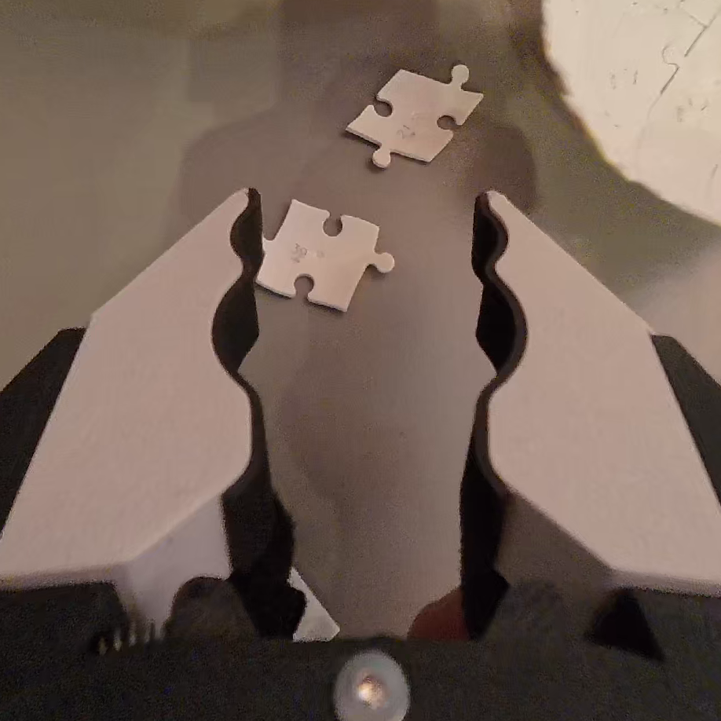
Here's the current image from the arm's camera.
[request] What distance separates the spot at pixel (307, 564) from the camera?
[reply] 17.2 centimetres
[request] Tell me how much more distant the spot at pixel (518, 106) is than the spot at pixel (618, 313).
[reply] 9.1 centimetres
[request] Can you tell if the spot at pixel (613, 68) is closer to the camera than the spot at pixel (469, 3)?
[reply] yes
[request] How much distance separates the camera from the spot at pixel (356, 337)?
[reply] 17.8 centimetres
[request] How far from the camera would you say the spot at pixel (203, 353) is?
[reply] 8.9 centimetres
